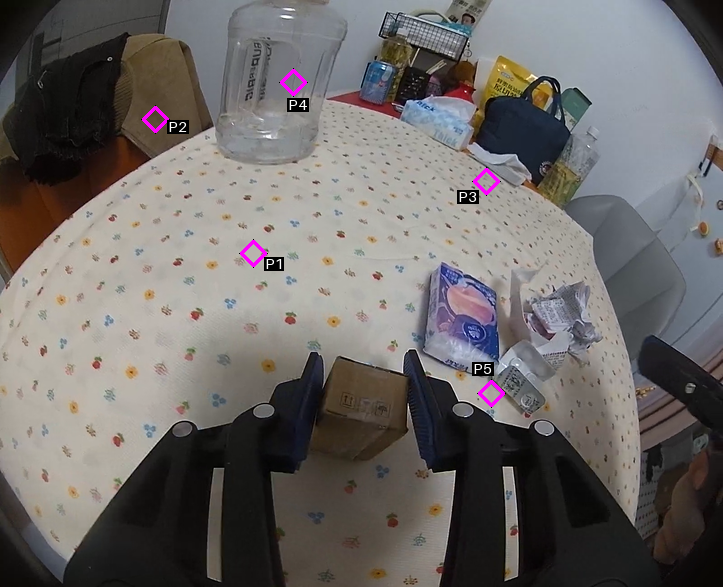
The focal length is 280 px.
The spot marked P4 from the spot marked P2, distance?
28.6 cm
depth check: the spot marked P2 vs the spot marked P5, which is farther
The spot marked P2
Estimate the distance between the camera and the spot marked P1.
18.2 cm
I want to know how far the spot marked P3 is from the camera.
42.3 cm
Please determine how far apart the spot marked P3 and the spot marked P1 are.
41.3 cm
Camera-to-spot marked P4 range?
20.6 cm
